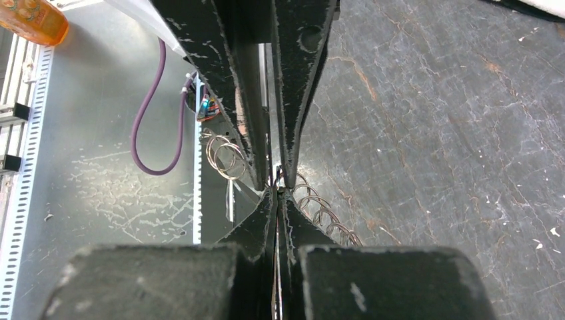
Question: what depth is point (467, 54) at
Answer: Point (467, 54) lies at roughly 16.5 inches from the camera.

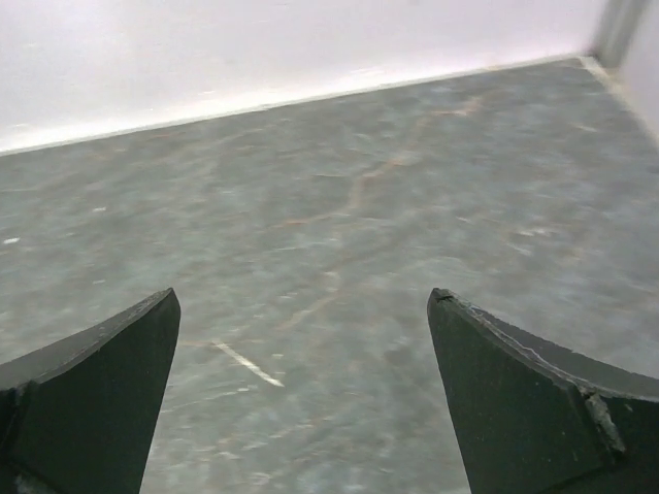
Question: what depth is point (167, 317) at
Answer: Point (167, 317) lies at roughly 5.3 inches from the camera.

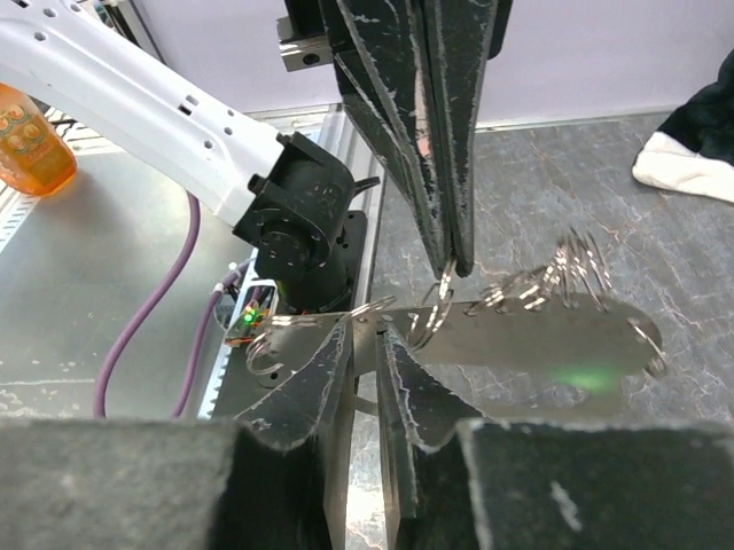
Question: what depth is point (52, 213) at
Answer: Point (52, 213) lies at roughly 24.6 inches from the camera.

